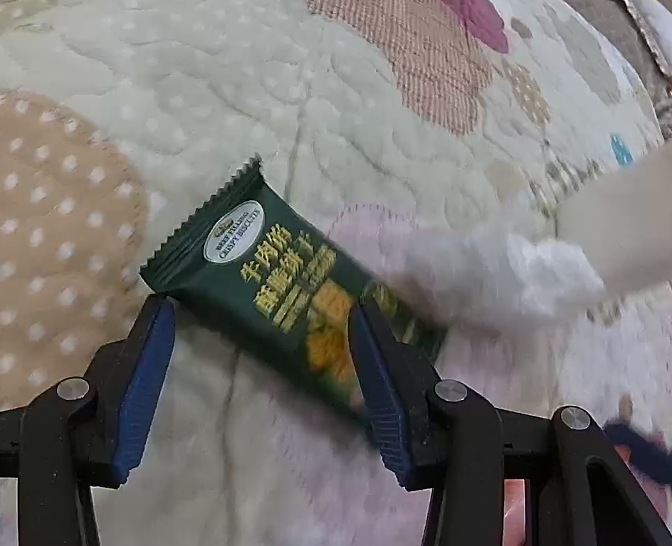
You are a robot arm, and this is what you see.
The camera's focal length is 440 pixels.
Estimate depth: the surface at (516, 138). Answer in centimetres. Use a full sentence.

Relative to the camera, the surface at (516, 138) sits at a depth of 22.6 centimetres.

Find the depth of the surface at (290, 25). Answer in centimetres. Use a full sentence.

The scene depth at the surface at (290, 25) is 17.3 centimetres.

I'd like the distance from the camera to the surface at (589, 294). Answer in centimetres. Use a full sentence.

The distance from the camera to the surface at (589, 294) is 16.5 centimetres.

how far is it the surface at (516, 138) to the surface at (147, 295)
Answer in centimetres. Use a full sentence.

The direct distance between the surface at (516, 138) and the surface at (147, 295) works out to 20.7 centimetres.

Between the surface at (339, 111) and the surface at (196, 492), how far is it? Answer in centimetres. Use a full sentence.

As the crow flies, the surface at (196, 492) to the surface at (339, 111) is 14.9 centimetres.

